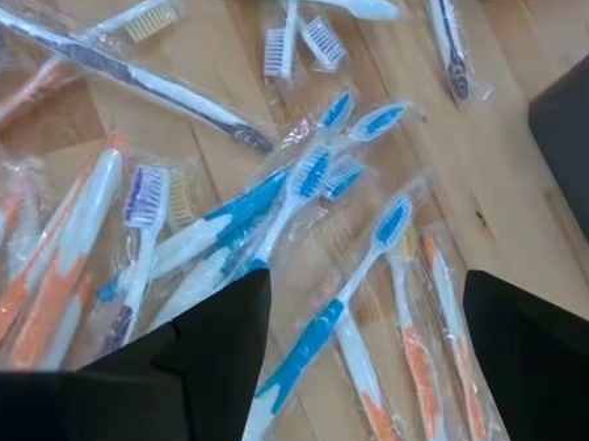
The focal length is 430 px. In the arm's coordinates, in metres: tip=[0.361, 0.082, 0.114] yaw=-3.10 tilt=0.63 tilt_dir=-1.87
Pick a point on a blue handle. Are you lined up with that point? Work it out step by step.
Blue handle: pixel (315, 337)
Where the gripper would land if lowered vertically: (293, 300)
Error right in the image ~ 0.008 m
Error up in the image ~ -0.018 m
Image right, in the arm's axes = (cos(yaw), sin(yaw)) = (cos(-3.10), sin(-3.10)) = (-0.999, -0.042)
Image up, in the arm's axes = (-sin(yaw), cos(yaw)) = (0.042, -0.999)
Move = error right * image right + error up * image up = 0.008 * (-0.999, -0.042) + (-0.018) * (0.042, -0.999) = (-0.009, 0.018) m
Goal = tip + move = (0.361, 0.082) + (-0.009, 0.018) = (0.352, 0.100) m
Length of the move = sqrt((-0.009)**2 + 0.018**2) = 0.02012 m
Lined up (within 0.02 m)? 0.02012 >= 0.02, so no
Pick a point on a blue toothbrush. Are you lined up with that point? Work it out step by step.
Blue toothbrush: pixel (387, 232)
Where the gripper would land if lowered vertically: (293, 300)
Error right in the image ~ 0.045 m
Error up in the image ~ 0.035 m
Image right, in the arm's axes = (cos(yaw), sin(yaw)) = (cos(-3.10), sin(-3.10)) = (-0.999, -0.042)
Image up, in the arm's axes = (-sin(yaw), cos(yaw)) = (0.042, -0.999)
Move = error right * image right + error up * image up = 0.045 * (-0.999, -0.042) + 0.035 * (0.042, -0.999) = (-0.043, -0.037) m
Goal = tip + move = (0.361, 0.082) + (-0.043, -0.037) = (0.318, 0.045) m
Length of the move = sqrt((-0.043)**2 + (-0.037)**2) = 0.057 m
Lined up (within 0.02 m)? 0.057 >= 0.02, so no
